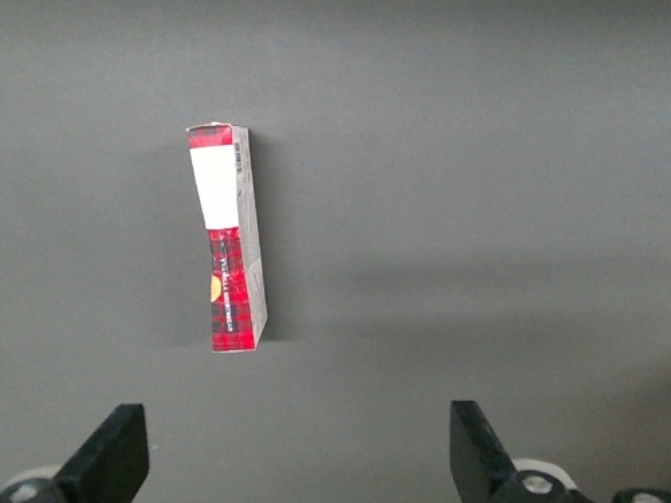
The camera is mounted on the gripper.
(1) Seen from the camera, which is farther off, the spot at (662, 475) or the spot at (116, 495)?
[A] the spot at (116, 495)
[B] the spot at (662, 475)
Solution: [B] the spot at (662, 475)
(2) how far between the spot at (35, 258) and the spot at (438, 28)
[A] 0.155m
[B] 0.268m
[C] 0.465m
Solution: [C] 0.465m
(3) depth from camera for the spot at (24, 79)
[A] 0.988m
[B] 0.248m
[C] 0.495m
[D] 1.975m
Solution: [C] 0.495m
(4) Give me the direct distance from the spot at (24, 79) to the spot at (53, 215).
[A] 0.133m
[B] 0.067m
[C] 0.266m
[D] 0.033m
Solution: [A] 0.133m
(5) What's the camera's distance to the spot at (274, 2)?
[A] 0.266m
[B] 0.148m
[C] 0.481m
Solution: [C] 0.481m
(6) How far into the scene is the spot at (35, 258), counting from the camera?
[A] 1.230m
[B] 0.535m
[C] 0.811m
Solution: [B] 0.535m
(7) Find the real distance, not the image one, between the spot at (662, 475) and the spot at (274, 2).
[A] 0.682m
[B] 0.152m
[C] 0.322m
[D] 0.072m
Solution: [A] 0.682m
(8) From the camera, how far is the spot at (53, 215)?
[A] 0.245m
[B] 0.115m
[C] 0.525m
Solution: [C] 0.525m
